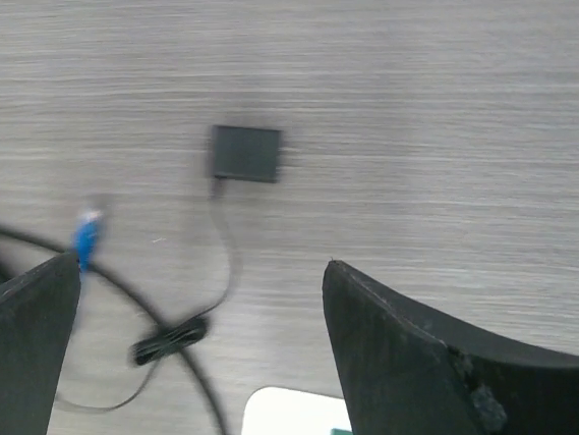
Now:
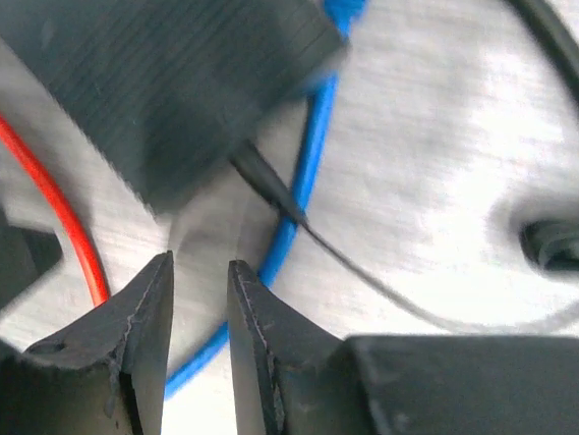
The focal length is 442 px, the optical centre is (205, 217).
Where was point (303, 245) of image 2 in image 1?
hidden
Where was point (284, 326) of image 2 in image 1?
on the gripper
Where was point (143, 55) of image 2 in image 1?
out of view
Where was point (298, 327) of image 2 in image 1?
on the gripper
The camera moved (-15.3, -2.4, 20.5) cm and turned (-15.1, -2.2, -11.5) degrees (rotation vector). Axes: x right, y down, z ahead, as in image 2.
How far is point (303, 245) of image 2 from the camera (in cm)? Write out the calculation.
In image 1: hidden, so can't triangulate
Depth by eye ≈ 15.0 cm
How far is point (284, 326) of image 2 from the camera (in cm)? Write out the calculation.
In image 1: it moves with the camera, so can't triangulate
Depth by eye ≈ 8.7 cm
